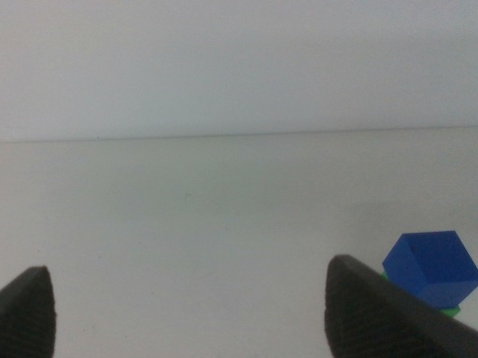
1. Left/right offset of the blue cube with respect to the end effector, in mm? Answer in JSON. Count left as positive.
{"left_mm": -203}
